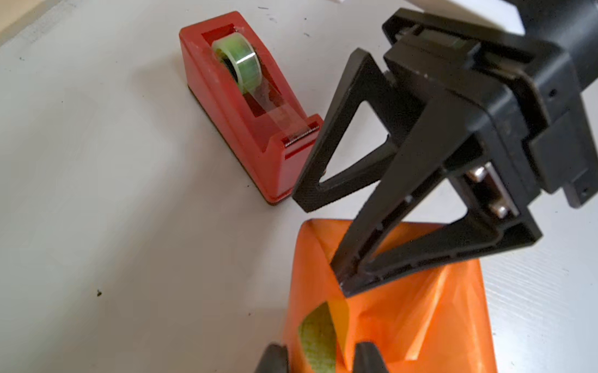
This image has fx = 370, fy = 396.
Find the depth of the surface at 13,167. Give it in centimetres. 31.0
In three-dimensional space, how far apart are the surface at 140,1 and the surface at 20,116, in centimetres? 17.9
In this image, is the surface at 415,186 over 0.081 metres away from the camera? yes
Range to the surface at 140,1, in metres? 0.422
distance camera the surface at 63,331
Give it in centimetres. 25.6
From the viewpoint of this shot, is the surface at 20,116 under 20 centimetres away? no
